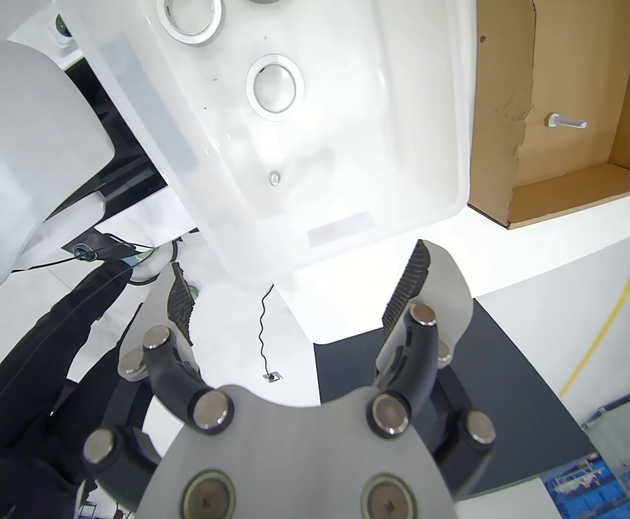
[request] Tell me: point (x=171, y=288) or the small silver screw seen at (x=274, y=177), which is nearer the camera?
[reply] Point (x=171, y=288)
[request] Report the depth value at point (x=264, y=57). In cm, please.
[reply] About 19.3 cm
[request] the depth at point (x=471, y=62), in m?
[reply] About 0.201 m
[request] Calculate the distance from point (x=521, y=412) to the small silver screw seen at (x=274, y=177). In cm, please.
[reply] About 93.6 cm
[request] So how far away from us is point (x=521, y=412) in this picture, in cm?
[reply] About 61.8 cm
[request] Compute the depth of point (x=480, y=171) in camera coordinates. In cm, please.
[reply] About 23.9 cm
